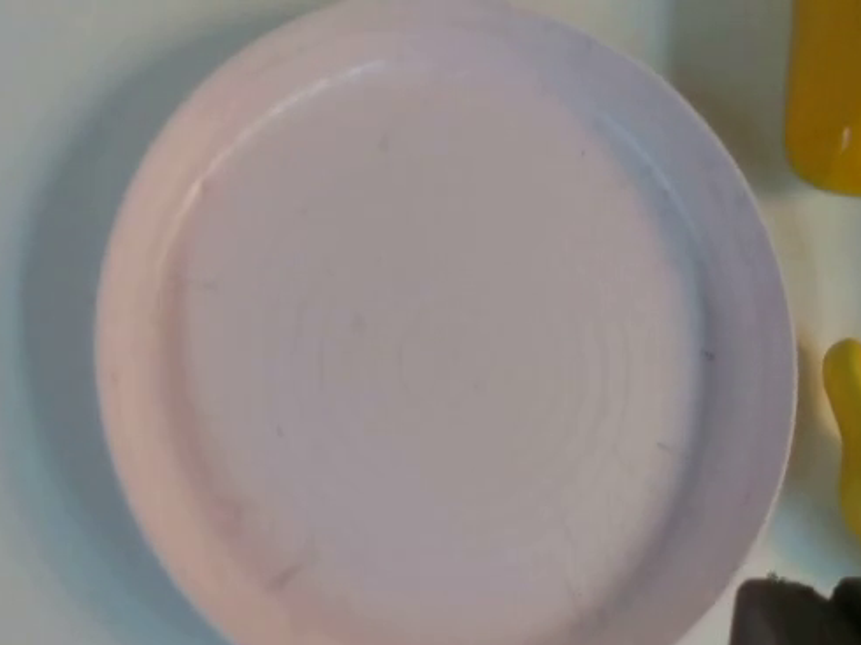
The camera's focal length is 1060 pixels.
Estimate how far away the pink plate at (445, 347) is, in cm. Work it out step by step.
True size ≈ 20.2 cm
Edges: (97, 361), (793, 361)
Size in the image = 793 − 97 = 696 px
Distance = focal length × true size ÷ size in the image = 1060 × 20.2 ÷ 696 = 30.8 cm
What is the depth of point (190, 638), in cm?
27.6
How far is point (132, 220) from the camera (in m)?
0.271
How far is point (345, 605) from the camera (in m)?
0.281
